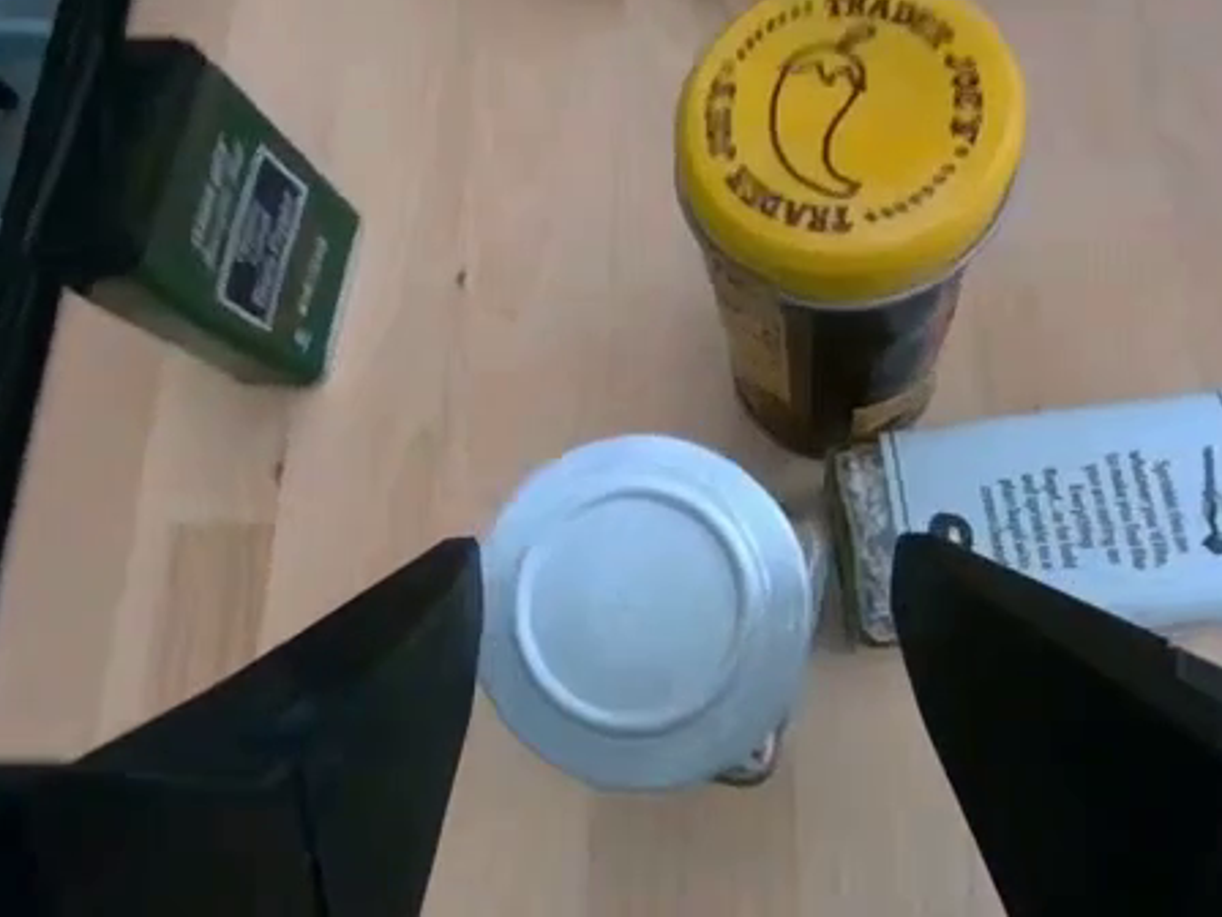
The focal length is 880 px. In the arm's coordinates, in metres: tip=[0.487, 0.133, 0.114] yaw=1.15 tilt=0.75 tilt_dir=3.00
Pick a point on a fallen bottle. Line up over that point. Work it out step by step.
Fallen bottle: pixel (1138, 511)
Where the gripper would land: (699, 575)
Offset right in the image ≈ 0.072 m
Offset up in the image ≈ 0.019 m
Image right, in the arm's axes = (cos(yaw), sin(yaw)) = (cos(1.15), sin(1.15)) = (0.408, 0.913)
Image up, in the arm's axes = (-sin(yaw), cos(yaw)) = (-0.913, 0.408)
Move = offset right × image right + offset up × image up = 0.072 × (0.408, 0.913) + 0.019 × (-0.913, 0.408) = (0.012, 0.073) m
New position = tip + move = (0.487, 0.133) + (0.012, 0.073) = (0.499, 0.206) m
Distance to move = √(0.012² + 0.073²) = 0.074 m
Lined up already (within 0.02 m)? 0.074 ≥ 0.02, so no
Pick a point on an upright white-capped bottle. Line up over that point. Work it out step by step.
Upright white-capped bottle: pixel (653, 604)
Where the gripper would land: (699, 575)
Offset right in the image ≈ -0.006 m
Offset up in the image ≈ -0.004 m
Image right, in the arm's axes = (cos(yaw), sin(yaw)) = (cos(1.15), sin(1.15)) = (0.408, 0.913)
Image up, in the arm's axes = (-sin(yaw), cos(yaw)) = (-0.913, 0.408)
Move = offset right × image right + offset up × image up = -0.006 × (0.408, 0.913) + (-0.004) × (-0.913, 0.408) = (0.001, -0.007) m
New position = tip + move = (0.487, 0.133) + (0.001, -0.007) = (0.488, 0.126) m
Distance to move = √(0.001² + (-0.007)²) = 0.007 m
Lined up already (within 0.02 m)? 0.007 < 0.02, so yes
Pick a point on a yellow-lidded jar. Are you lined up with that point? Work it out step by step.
Yellow-lidded jar: pixel (849, 195)
Where the gripper would land: (699, 575)
Offset right in the image ≈ 0.024 m
Offset up in the image ≈ 0.050 m
Image right, in the arm's axes = (cos(yaw), sin(yaw)) = (cos(1.15), sin(1.15)) = (0.408, 0.913)
Image up, in the arm's axes = (-sin(yaw), cos(yaw)) = (-0.913, 0.408)
Move = offset right × image right + offset up × image up = 0.024 × (0.408, 0.913) + 0.050 × (-0.913, 0.408) = (-0.036, 0.042) m
New position = tip + move = (0.487, 0.133) + (-0.036, 0.042) = (0.451, 0.175) m
Distance to move = √((-0.036)² + 0.042²) = 0.055 m
Lined up (within 0.02 m)? 0.055 ≥ 0.02, so no
